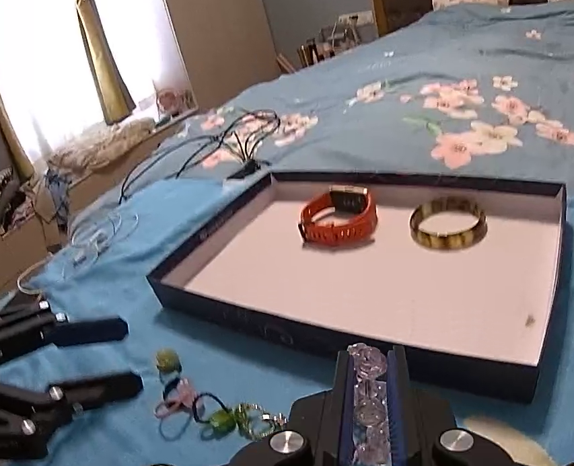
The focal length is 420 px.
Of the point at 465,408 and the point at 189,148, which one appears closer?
the point at 465,408

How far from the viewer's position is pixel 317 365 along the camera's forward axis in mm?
242

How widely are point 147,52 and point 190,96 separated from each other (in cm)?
48.8

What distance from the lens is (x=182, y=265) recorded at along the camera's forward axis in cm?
36.4

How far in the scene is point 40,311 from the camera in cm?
25.7

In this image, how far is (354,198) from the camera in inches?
14.41

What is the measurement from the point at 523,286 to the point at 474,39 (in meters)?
1.393

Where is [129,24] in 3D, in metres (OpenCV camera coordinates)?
(-1.111, -1.385, 2.386)

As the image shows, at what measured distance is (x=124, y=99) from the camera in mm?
2470

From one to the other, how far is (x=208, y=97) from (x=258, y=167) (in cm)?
202.8

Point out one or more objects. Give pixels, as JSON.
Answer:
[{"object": "clear bead bracelet", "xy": [368, 401]}]

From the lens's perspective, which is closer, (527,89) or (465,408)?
(465,408)

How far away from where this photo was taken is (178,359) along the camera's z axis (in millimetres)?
286

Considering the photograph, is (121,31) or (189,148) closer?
(189,148)

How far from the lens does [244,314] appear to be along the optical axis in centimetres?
26.6

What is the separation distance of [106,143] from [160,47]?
0.788 metres

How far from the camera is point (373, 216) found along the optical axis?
13.55 inches

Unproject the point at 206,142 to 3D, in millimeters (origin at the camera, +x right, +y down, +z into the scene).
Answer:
(-222, -245, 1093)
